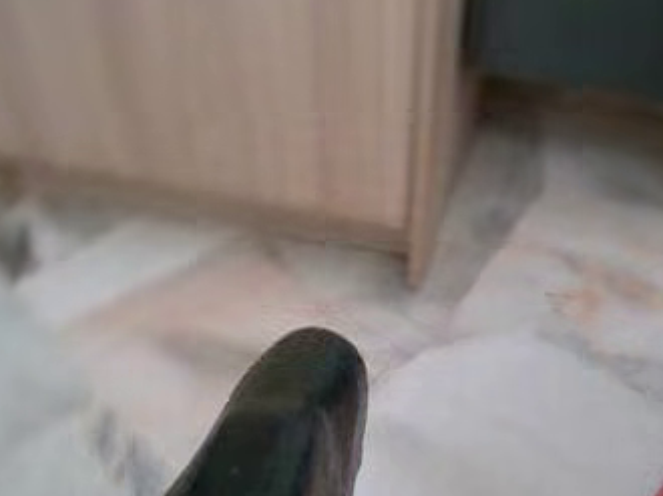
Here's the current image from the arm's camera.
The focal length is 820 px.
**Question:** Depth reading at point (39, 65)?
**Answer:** Around 98.7 centimetres

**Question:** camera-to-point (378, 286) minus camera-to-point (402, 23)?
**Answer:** Around 20.3 centimetres

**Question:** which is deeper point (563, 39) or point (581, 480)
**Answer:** Point (563, 39)

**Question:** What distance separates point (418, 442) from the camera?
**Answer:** Around 84.0 centimetres

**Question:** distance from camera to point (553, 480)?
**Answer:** Around 80.0 centimetres

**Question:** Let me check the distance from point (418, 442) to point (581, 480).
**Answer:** Around 17.4 centimetres

